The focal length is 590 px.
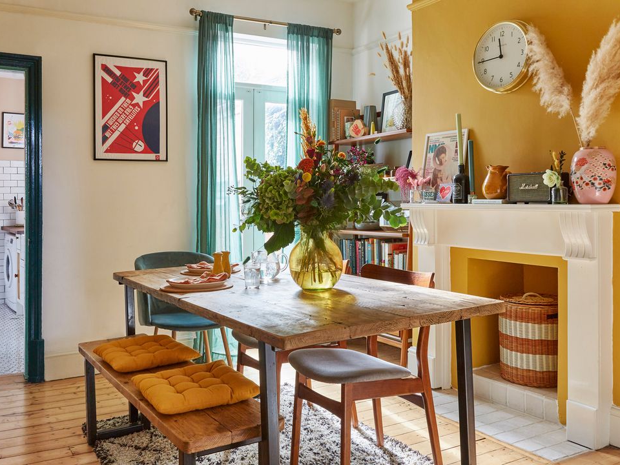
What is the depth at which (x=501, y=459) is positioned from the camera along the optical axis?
2.80 metres

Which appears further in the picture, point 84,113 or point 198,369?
point 84,113

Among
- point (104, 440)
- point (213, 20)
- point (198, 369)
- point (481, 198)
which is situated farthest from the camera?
point (213, 20)

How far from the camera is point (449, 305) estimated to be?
2.14m

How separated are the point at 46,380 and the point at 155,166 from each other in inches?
67.5

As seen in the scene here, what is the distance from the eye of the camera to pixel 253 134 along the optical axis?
494cm

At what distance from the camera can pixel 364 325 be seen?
1.86 m

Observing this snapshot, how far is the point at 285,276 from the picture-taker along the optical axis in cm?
296

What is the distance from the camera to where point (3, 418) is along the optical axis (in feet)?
10.7

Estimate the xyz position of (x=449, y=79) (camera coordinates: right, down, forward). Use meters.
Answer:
(0.88, -0.97, 3.78)

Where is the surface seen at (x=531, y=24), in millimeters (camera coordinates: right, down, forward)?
(1190, -1124, 3264)

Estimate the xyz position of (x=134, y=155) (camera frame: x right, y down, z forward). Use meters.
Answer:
(-1.31, -0.57, 4.30)

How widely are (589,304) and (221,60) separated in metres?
3.10

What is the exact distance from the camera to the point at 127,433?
302cm

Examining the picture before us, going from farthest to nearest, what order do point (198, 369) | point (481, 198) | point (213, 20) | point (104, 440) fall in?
point (213, 20), point (481, 198), point (104, 440), point (198, 369)

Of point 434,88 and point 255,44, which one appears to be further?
point 255,44

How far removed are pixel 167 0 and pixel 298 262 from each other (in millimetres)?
2884

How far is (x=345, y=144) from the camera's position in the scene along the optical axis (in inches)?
204

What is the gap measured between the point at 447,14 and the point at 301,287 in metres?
2.25

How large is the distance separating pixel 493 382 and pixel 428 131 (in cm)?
164

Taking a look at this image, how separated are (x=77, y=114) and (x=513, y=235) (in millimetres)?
3002

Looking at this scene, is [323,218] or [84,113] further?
[84,113]

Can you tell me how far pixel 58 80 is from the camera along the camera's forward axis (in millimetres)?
4011
